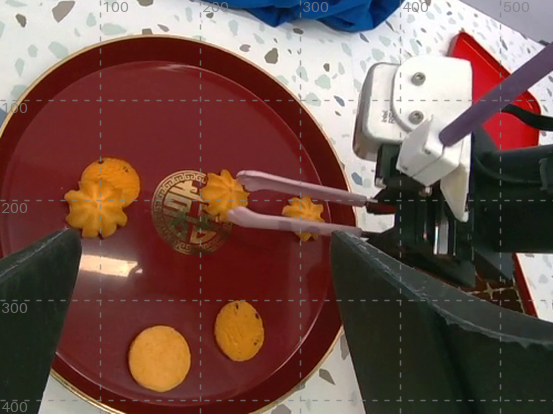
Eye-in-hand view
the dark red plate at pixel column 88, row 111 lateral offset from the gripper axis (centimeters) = 10 left
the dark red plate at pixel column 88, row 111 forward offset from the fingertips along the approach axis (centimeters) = 18
